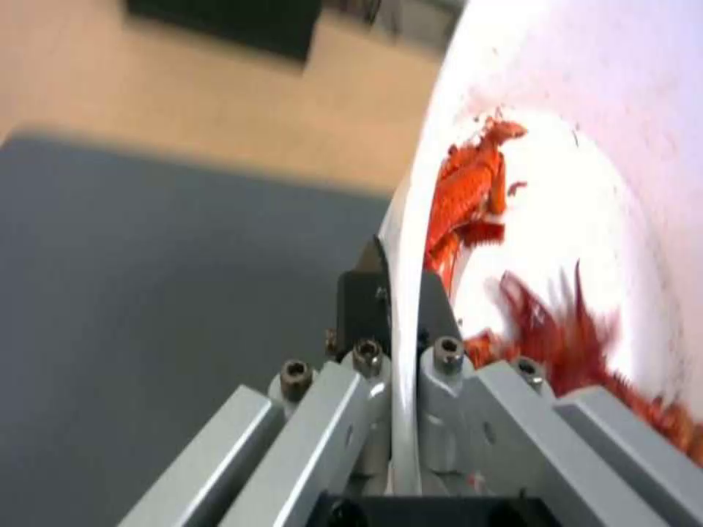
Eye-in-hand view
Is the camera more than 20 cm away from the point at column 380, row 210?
Yep
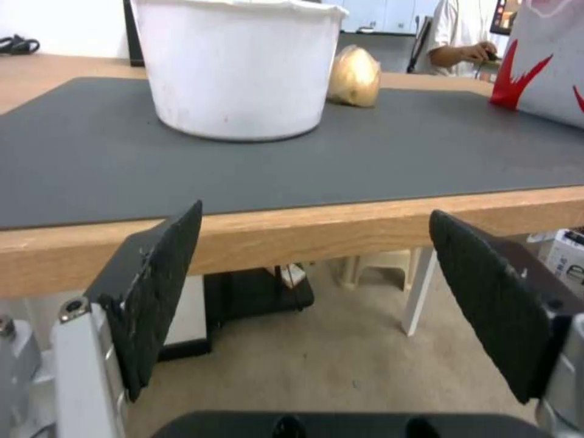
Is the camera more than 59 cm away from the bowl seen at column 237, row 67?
Nope
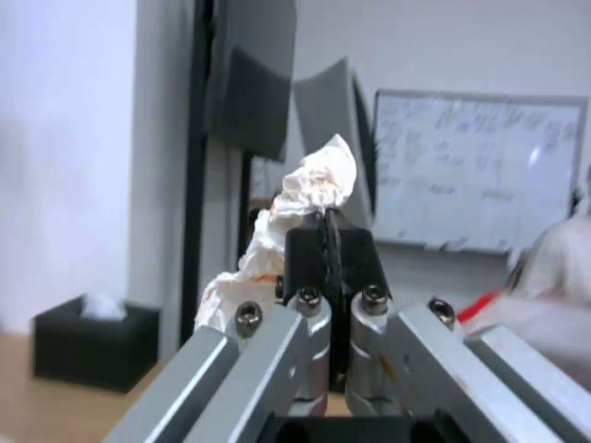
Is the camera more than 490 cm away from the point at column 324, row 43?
Nope
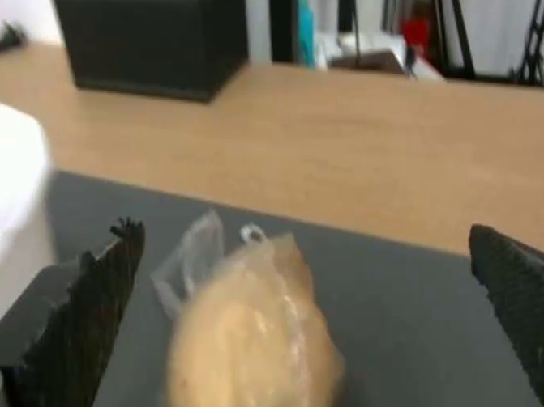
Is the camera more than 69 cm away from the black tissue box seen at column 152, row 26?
Nope
